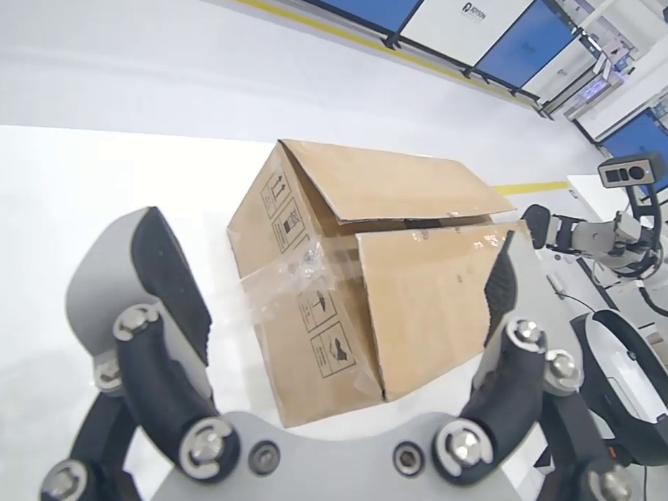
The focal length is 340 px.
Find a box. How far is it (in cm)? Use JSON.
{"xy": [366, 239], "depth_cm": 26.1}
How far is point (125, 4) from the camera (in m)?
1.55
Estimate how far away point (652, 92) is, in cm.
465.4
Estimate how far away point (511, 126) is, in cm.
390.0
